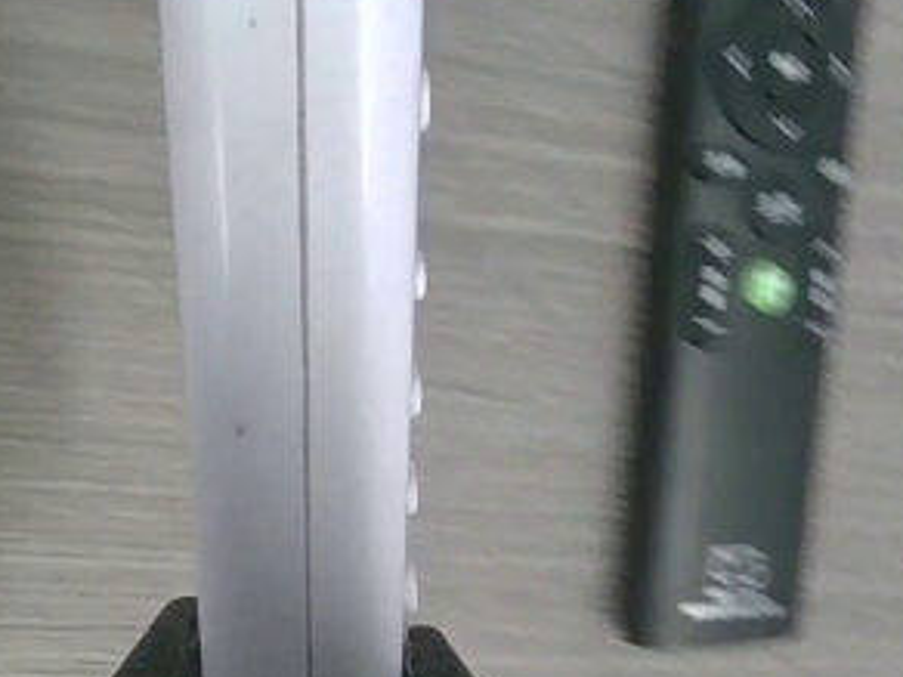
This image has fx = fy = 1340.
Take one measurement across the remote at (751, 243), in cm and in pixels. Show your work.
Real span: about 3.7 cm
Edges: (656, 236), (841, 251)
Apparent span = sqrt((841 - 656)^2 + (251 - 236)^2) = 186 px
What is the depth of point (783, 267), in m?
0.253
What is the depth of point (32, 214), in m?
0.223
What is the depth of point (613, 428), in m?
0.265
